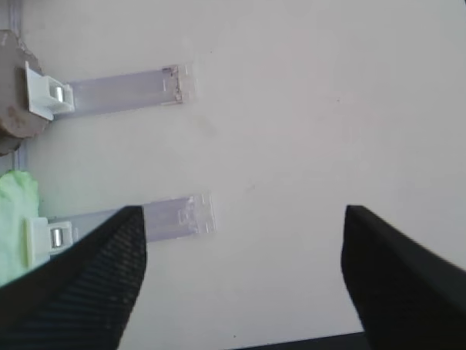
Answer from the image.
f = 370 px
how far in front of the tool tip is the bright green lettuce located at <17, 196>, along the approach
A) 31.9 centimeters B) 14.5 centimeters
B)
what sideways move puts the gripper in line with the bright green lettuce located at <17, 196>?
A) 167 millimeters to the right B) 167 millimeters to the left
B)
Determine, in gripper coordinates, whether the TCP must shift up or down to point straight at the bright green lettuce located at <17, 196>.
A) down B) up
A)
